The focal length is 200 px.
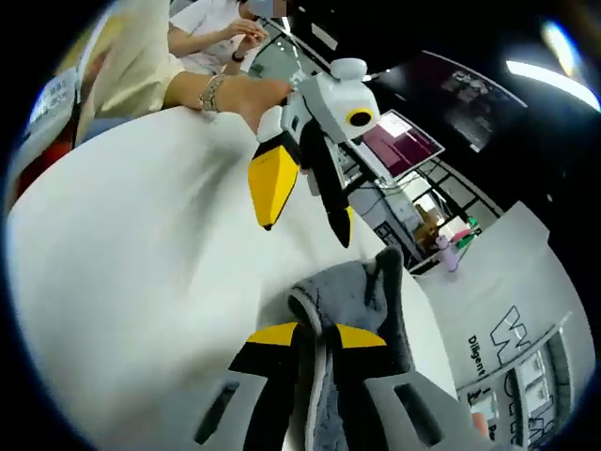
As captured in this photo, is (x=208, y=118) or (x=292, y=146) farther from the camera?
(x=208, y=118)

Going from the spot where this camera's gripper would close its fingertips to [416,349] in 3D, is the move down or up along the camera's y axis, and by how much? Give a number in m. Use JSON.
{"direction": "down", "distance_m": 0.210}

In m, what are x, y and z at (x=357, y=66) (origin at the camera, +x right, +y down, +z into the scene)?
(0.045, -0.166, 0.140)

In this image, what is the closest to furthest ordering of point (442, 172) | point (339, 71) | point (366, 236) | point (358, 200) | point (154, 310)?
1. point (154, 310)
2. point (339, 71)
3. point (366, 236)
4. point (358, 200)
5. point (442, 172)

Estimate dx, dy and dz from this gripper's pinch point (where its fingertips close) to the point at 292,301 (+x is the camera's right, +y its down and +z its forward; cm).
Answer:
(-2.8, 0.4, 4.1)

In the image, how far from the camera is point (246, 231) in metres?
0.180

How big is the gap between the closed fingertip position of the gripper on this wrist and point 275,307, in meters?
0.048

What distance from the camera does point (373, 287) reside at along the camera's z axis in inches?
11.25

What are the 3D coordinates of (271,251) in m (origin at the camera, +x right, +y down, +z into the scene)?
(-0.039, 0.017, 0.193)

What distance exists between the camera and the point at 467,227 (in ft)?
9.113

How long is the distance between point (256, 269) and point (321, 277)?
7.0 centimetres

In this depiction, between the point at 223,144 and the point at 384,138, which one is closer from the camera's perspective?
the point at 223,144

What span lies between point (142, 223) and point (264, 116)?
0.123m

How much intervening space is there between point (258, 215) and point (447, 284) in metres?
2.699

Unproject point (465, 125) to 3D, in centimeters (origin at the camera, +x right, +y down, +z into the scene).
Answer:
(48.0, -34.0, 41.0)

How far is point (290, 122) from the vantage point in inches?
5.36

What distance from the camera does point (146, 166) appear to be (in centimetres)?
11.7

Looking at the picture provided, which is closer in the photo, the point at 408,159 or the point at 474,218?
the point at 408,159

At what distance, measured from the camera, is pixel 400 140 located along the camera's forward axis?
63.1 centimetres

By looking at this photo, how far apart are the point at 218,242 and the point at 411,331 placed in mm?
457

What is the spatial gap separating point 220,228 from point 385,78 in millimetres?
965

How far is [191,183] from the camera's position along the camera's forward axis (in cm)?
15.2

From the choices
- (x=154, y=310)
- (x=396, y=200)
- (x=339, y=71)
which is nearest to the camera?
(x=154, y=310)

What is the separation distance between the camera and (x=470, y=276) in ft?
6.100

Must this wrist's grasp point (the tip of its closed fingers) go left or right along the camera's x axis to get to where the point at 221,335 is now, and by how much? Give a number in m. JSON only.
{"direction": "left", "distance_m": 0.068}

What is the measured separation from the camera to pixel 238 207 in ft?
0.620

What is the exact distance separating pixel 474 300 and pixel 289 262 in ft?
8.608
